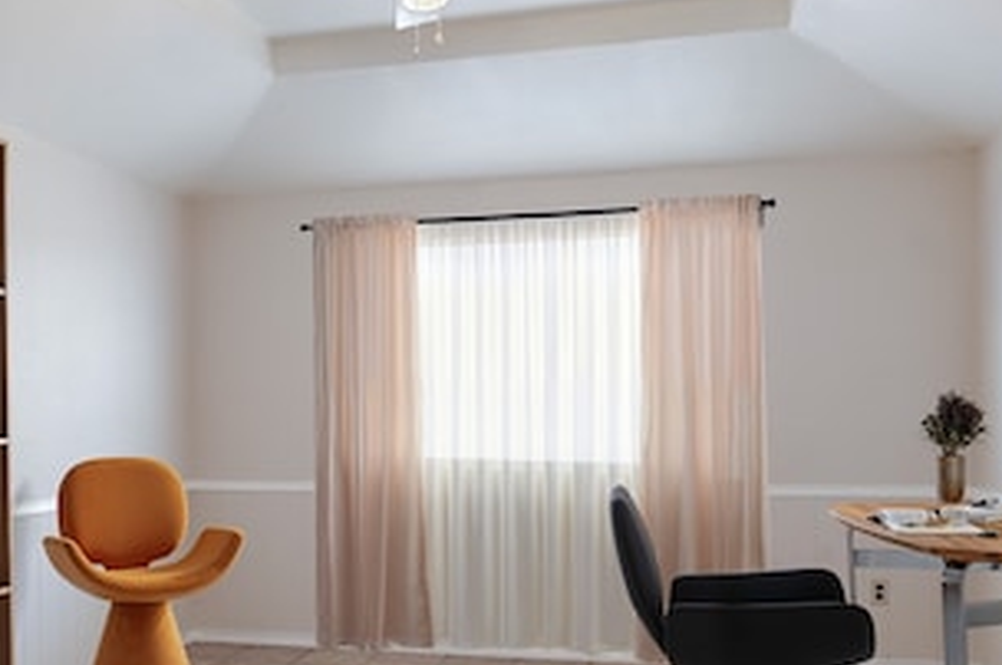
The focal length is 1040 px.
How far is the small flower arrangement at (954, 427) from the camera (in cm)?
338.1
